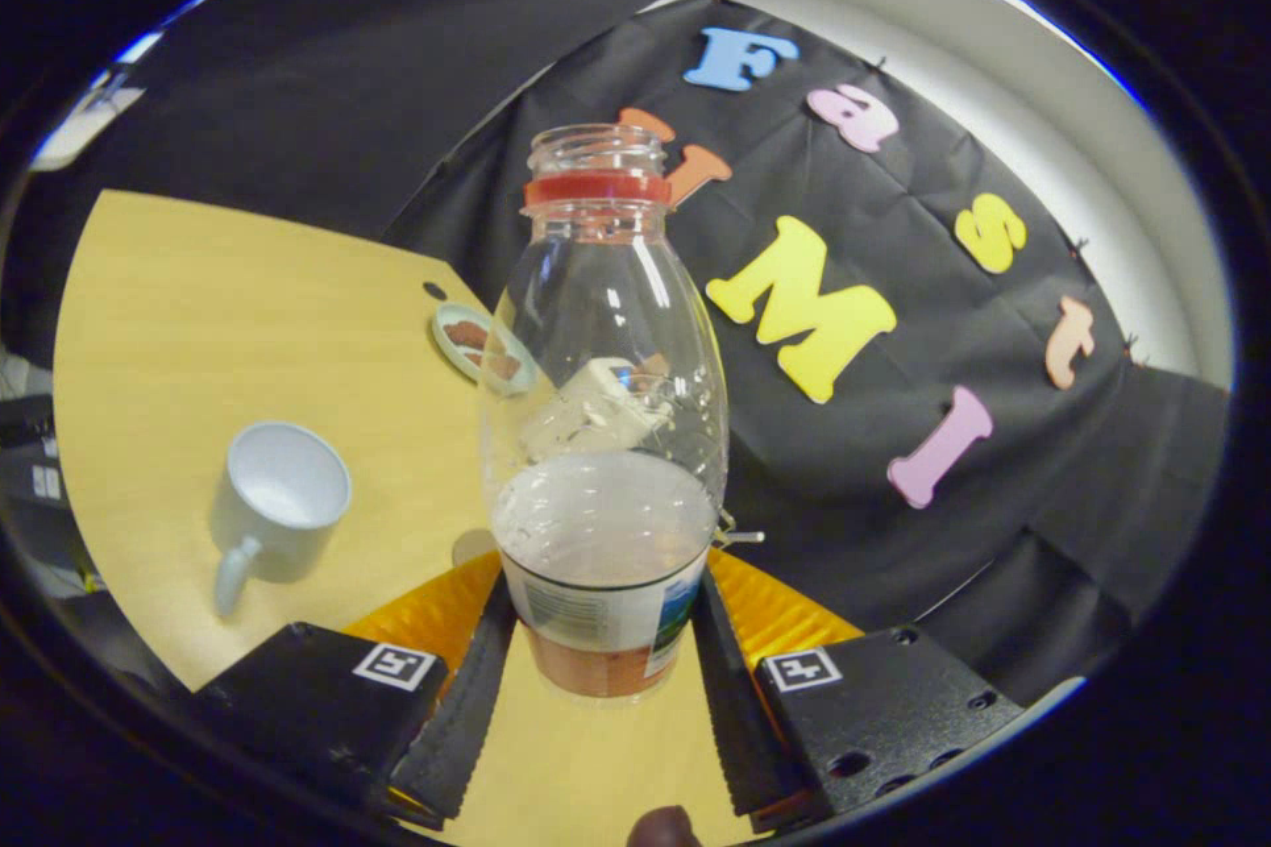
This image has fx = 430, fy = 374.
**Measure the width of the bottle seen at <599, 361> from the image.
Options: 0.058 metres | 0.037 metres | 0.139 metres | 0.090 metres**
0.058 metres

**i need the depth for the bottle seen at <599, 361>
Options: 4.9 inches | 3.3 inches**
3.3 inches

